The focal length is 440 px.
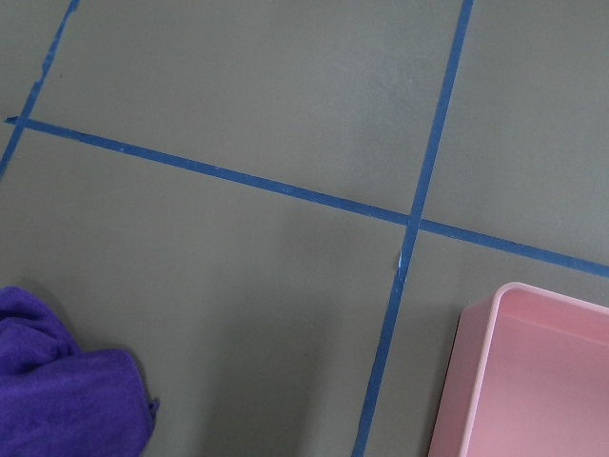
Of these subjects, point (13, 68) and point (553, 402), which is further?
point (13, 68)

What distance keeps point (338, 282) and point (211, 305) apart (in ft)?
0.38

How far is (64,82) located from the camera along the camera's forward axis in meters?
0.45

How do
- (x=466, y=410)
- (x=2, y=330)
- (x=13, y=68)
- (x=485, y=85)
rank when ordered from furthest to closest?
1. (x=13, y=68)
2. (x=485, y=85)
3. (x=2, y=330)
4. (x=466, y=410)

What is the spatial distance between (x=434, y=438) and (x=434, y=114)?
28.2cm

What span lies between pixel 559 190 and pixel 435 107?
13.5 cm

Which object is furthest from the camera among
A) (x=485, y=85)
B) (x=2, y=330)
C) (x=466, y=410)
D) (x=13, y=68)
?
(x=13, y=68)

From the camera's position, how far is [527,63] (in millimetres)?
419

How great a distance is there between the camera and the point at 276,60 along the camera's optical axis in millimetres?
438

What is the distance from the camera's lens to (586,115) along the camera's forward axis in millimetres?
405

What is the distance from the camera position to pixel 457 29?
432mm

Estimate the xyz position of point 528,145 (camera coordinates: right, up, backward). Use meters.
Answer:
(0.204, 0.075, -0.403)

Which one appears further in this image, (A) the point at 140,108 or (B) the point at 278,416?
(A) the point at 140,108

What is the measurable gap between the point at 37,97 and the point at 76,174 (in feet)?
0.32

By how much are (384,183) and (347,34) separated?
0.518 ft

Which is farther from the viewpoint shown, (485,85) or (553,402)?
(485,85)

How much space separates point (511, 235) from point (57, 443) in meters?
0.41

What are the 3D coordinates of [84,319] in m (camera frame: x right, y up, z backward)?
(-0.201, -0.084, -0.398)

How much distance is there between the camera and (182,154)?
42.5 cm

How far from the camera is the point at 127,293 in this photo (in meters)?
0.40

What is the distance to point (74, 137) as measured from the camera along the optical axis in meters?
0.44

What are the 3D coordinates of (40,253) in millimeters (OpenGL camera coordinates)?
(-250, -25, -414)

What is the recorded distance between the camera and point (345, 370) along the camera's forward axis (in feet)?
1.23
